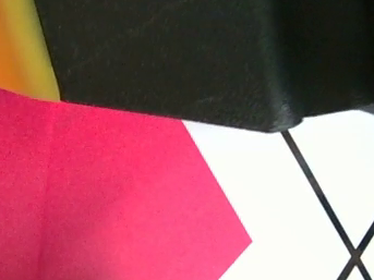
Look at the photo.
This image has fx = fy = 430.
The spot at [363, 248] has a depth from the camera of 7 inches.
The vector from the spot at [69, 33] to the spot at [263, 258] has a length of 4 inches.
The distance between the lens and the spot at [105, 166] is 4 inches.
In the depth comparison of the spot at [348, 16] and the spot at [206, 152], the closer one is the spot at [348, 16].
